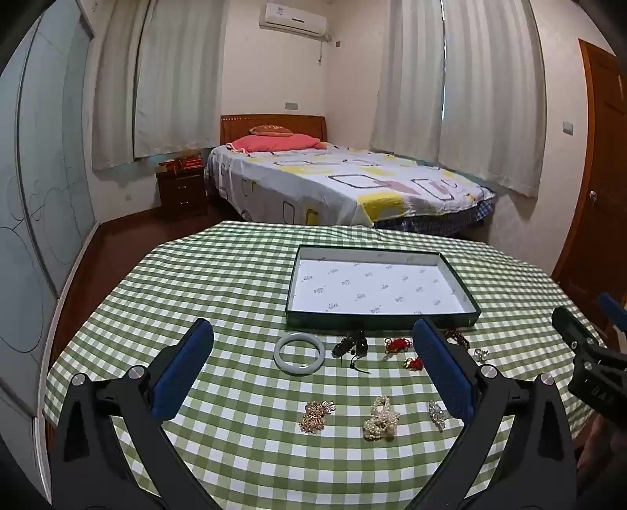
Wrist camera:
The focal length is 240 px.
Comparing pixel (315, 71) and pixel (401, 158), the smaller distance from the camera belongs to pixel (401, 158).
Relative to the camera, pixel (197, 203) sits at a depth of 203 cm.
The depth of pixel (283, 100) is 242 cm.
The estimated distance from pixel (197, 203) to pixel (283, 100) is 157 cm.
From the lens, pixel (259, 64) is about 204 cm away.
